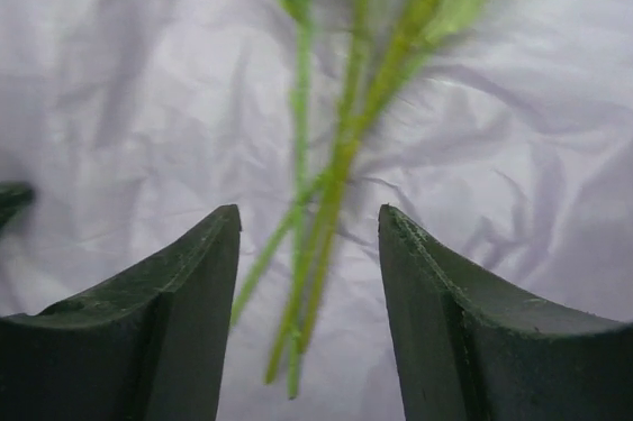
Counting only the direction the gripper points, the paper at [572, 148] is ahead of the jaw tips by 10.8 centimetres.
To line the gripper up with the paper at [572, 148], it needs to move 14.8 centimetres right.
